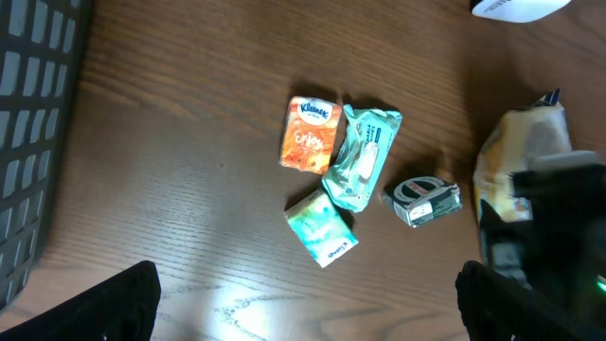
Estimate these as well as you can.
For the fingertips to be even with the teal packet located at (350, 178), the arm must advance 9 in.
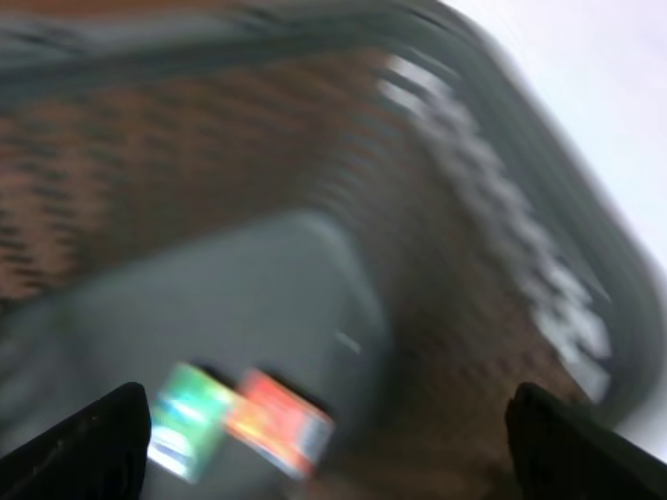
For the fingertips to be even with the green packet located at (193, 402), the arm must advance 9 in.
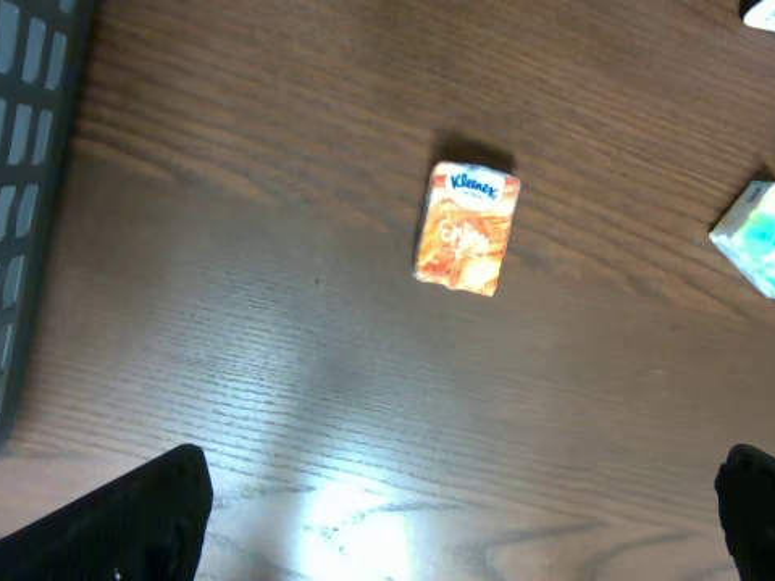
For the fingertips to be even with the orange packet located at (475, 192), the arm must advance 9 in.
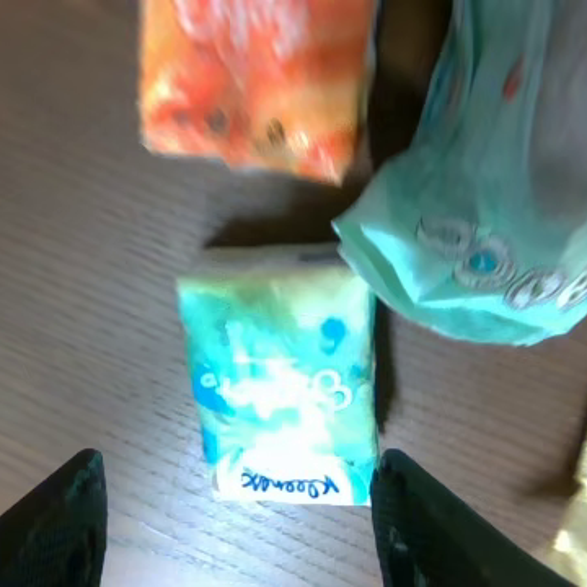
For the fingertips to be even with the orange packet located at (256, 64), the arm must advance 2 in.
